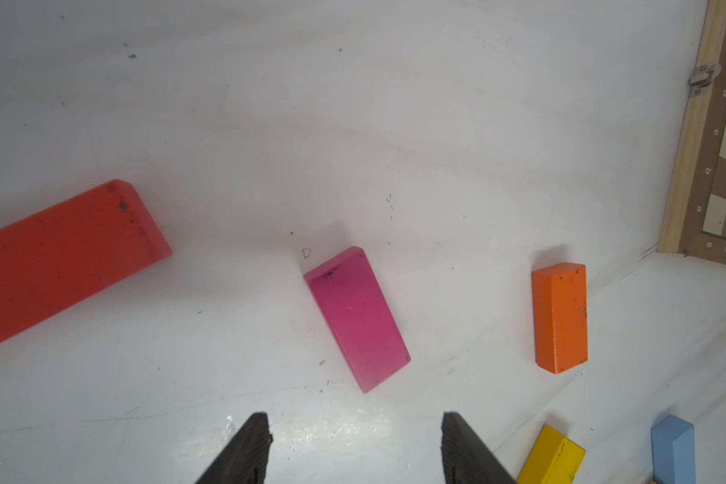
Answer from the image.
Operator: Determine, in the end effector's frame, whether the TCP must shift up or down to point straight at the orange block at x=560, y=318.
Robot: down
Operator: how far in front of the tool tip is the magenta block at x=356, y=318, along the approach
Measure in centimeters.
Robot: 4.9 cm
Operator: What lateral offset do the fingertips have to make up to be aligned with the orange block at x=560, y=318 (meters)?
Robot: 0.124 m right
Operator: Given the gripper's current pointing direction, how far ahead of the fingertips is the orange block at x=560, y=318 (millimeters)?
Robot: 86 mm
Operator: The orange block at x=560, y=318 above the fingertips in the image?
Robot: yes
